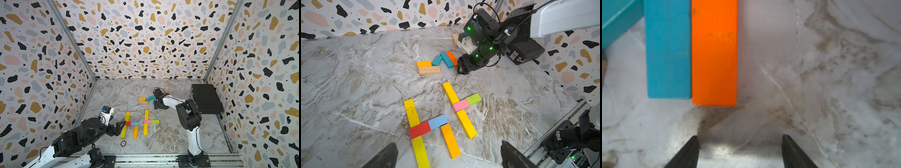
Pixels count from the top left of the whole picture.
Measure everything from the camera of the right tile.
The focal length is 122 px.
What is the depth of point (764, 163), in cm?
9.9
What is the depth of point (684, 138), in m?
0.098
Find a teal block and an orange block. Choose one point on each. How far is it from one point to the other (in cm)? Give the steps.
Teal block: pixel (667, 36), depth ≈ 7.8 cm
Orange block: pixel (714, 39), depth ≈ 7.9 cm
Offset in the image plane ≈ 3.0 cm
Depth offset = 7.9 - 7.8 = 0.1 cm
Distance = sqrt(offset in the image plane^2 + depth offset^2) = sqrt(3.0^2 + 0.1^2) = 3.0 cm
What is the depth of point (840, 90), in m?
0.094
